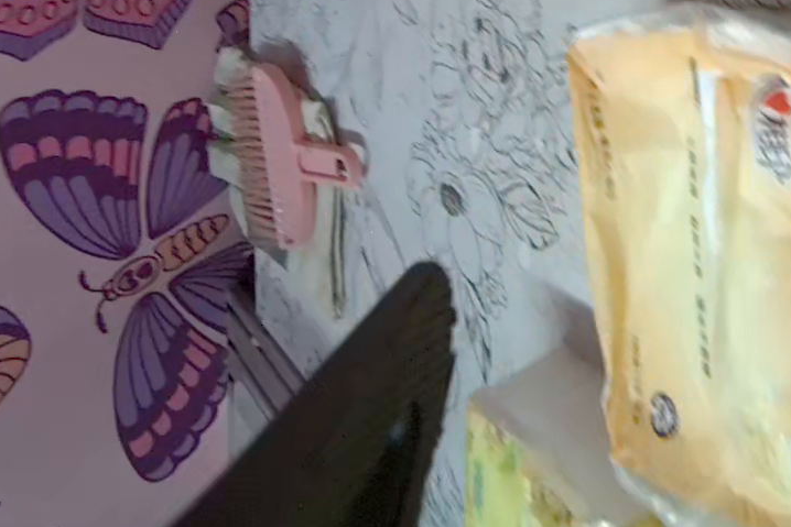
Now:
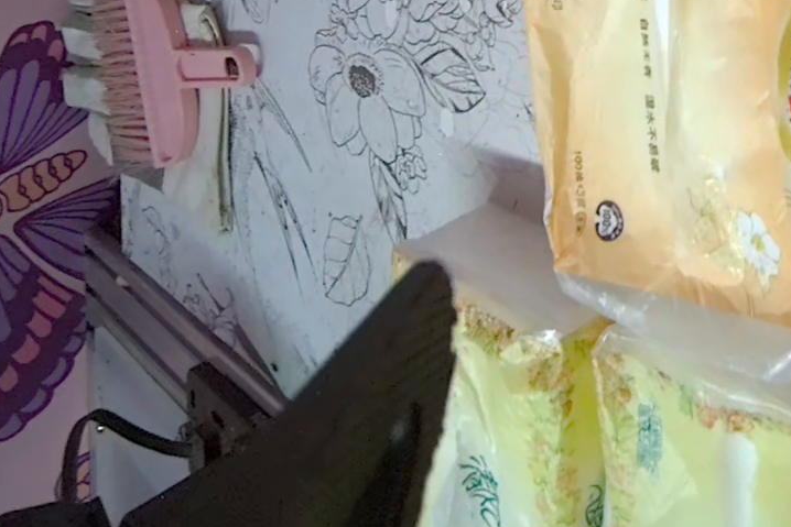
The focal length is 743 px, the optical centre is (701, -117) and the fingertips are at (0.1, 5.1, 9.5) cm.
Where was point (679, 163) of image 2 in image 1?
[729, 375]
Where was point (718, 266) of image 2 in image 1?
[769, 491]
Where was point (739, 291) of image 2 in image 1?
[790, 523]
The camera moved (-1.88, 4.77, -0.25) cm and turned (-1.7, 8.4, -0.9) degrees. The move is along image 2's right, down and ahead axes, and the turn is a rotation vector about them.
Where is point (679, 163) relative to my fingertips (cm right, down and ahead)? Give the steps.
In image 1: (729, 375)
Lens distortion: small
Corrected for the turn = (729, 375) rotated by (1.7, -8.4, 0.9) degrees = (613, 346)
Parallax in y = 346 - 163 = 183 px
Pixels from centre = 346 - (-117) = 463 px
Depth = (focal length * move down - pixels from centre * move ahead) / parallax = (743 * 4.77 - 463 * (-0.25)) / 183 = (3544.11 - (-115.75)) / 183 = 3659.86 / 183 = 20.0 cm
Right of the camera: about -0.6 cm
Down from the camera: about 7.0 cm
Offset = (right, down, depth) - fingertips = (-0.6, 7.0, 20.0) - (0.1, 5.1, 9.5) = (-0.7, 1.9, 10.5) cm
Is that point where the fingertips would close? no
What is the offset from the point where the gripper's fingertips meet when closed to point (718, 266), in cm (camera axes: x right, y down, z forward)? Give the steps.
In image 1: (769, 491)
Lens distortion: small
Corrected for the turn = (769, 491) rotated by (1.7, -8.4, 0.9) degrees = (650, 454)
Parallax in y = 454 - 266 = 188 px
Pixels from centre = 454 - (-117) = 571 px
Depth = (focal length * move down - pixels from centre * move ahead) / parallax = (743 * 4.77 - 571 * (-0.25)) / 188 = (3544.11 - (-142.75)) / 188 = 3686.86 / 188 = 19.6 cm
Right of the camera: about 0.5 cm
Down from the camera: about 9.5 cm
Offset = (right, down, depth) - fingertips = (0.5, 9.5, 19.6) - (0.1, 5.1, 9.5) = (0.4, 4.4, 10.1) cm
Is that point where the fingertips would close? no
